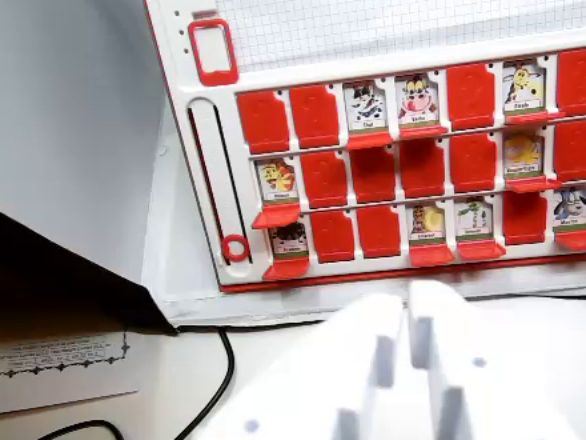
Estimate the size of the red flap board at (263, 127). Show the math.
True size ≈ 3.6 cm
Endpoints: (258, 92), (268, 153)
Apparent size = sqrt((268 - 258)^2 + (153 - 92)^2) = 62 px
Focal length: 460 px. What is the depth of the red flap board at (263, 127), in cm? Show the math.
Depth = focal length * true size / apparent size = 460 * 3.6 / 62 = 26.7 cm
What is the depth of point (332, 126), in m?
0.283
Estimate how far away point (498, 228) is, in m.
0.308
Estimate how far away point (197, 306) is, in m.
0.334
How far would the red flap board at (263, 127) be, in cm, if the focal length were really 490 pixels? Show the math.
Depth = focal length * true size / apparent size = 490 * 3.6 / 62 = 28.5 cm
